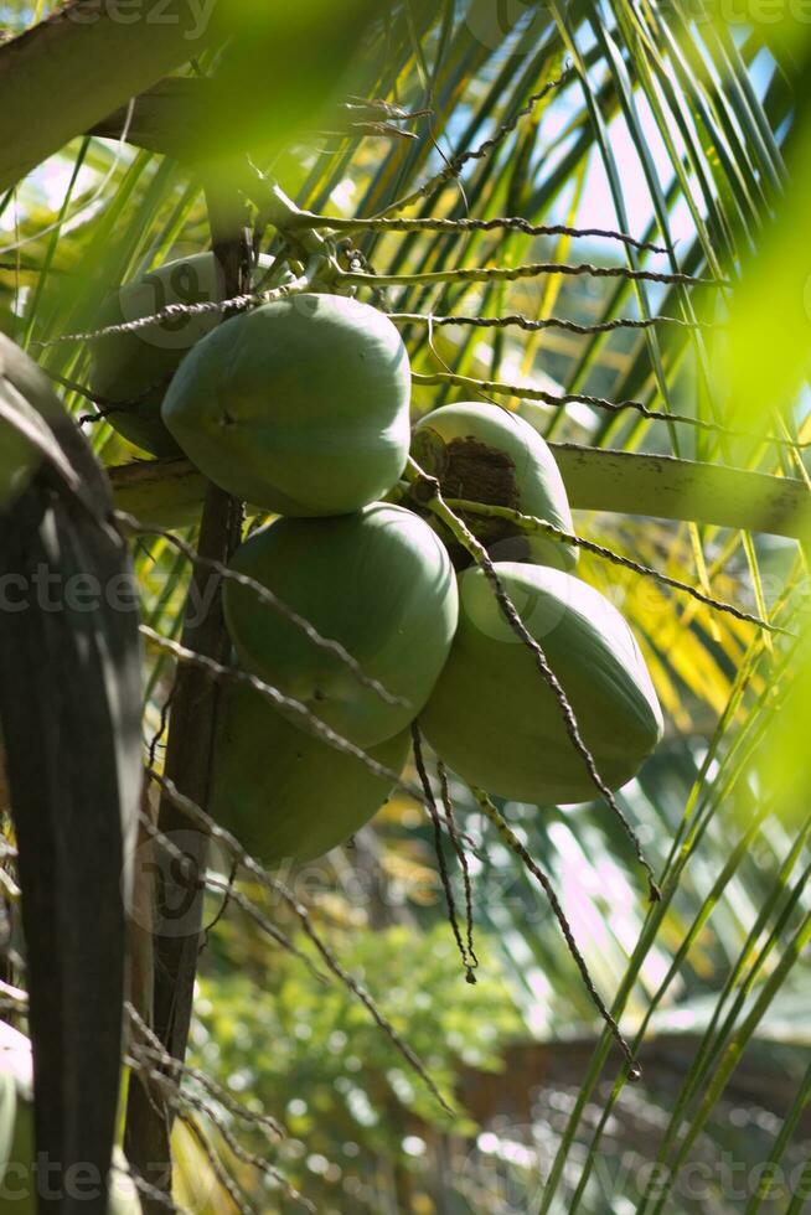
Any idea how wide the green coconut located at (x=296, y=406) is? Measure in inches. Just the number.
8

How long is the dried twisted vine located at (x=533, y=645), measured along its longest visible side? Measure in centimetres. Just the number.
41

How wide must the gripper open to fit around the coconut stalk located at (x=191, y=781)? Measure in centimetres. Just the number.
4

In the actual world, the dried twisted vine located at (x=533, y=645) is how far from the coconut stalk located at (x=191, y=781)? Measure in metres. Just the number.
0.33

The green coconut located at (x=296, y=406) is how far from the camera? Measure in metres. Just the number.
1.69

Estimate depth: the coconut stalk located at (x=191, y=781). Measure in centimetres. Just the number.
178

